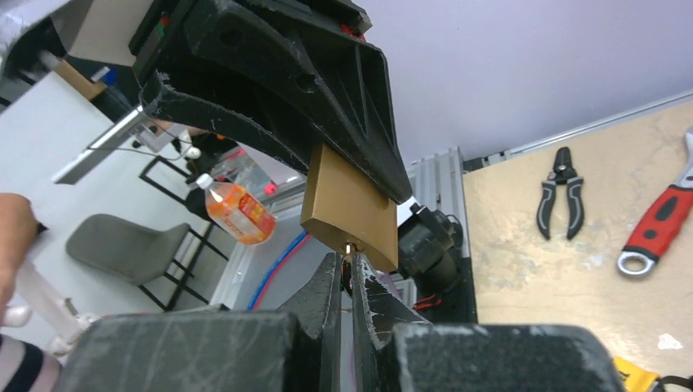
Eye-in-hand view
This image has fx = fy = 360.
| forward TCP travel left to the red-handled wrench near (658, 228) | 16.7 cm |
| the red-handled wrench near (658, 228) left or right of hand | right |
